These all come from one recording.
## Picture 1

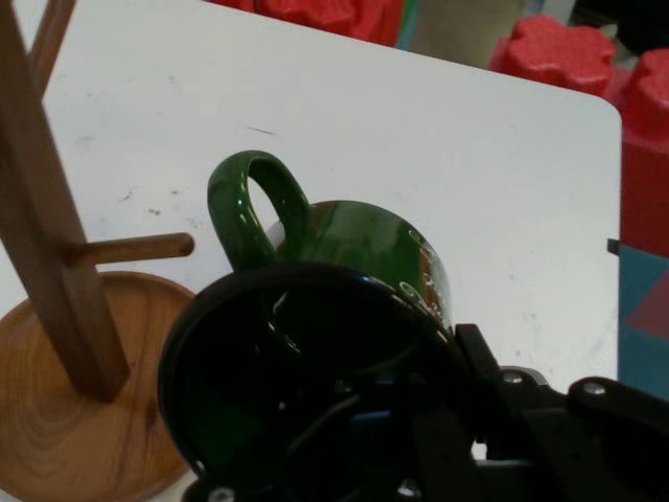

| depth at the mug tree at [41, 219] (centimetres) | 24 |
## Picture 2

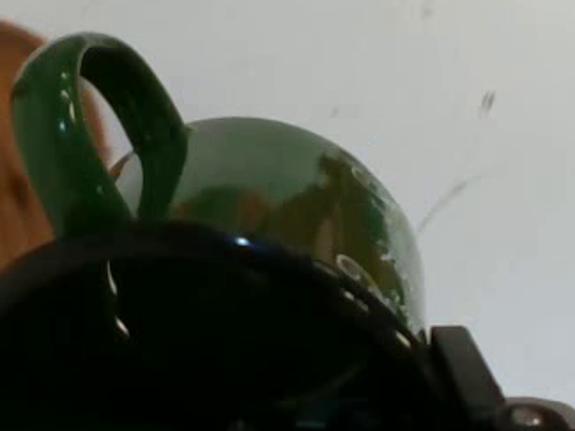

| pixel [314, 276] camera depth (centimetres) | 15 |
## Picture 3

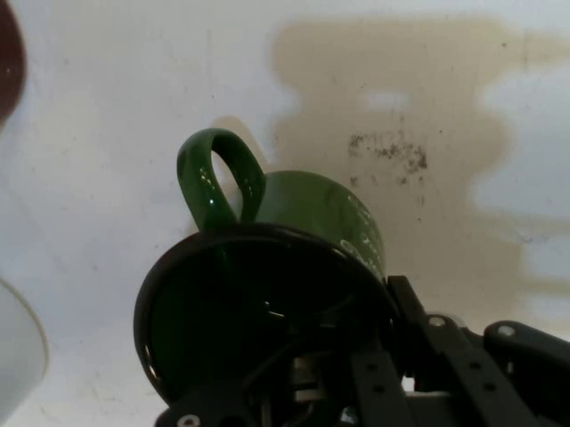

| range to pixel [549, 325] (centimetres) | 25 |
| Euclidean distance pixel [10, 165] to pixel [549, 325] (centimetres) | 28 |
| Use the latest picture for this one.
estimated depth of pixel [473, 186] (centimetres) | 24 |
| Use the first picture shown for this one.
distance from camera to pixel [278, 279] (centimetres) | 15 |
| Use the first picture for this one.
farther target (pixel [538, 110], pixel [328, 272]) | pixel [538, 110] |
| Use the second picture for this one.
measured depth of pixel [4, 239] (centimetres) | 44 |
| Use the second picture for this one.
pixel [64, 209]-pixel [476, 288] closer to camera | pixel [64, 209] |
